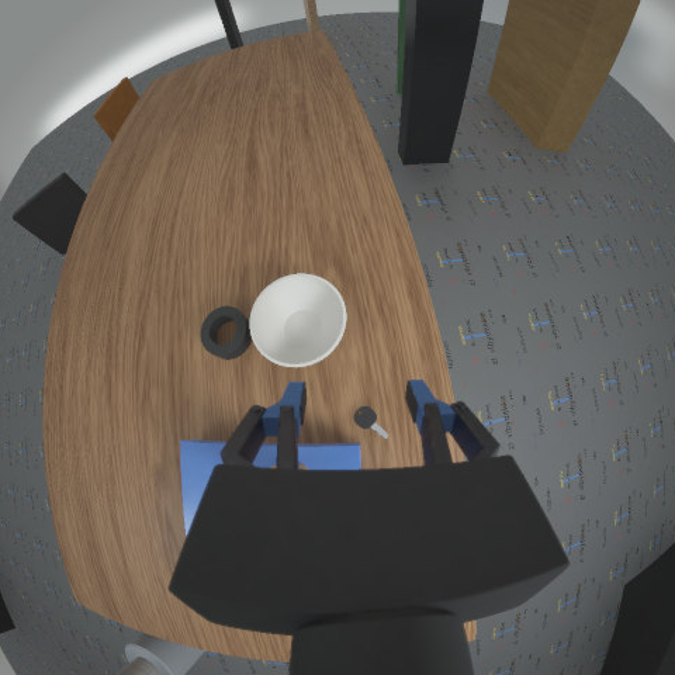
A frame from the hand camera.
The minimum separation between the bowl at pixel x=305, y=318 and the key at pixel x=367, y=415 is 58mm.
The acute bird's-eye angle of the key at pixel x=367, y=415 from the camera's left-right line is 44°.
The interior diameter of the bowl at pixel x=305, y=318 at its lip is 86mm.
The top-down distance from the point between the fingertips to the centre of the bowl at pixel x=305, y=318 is 93mm.
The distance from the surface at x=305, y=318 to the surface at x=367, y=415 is 114mm.
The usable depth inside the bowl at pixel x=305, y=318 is 30mm.
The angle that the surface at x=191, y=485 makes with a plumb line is 90°.
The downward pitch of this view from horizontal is 73°.
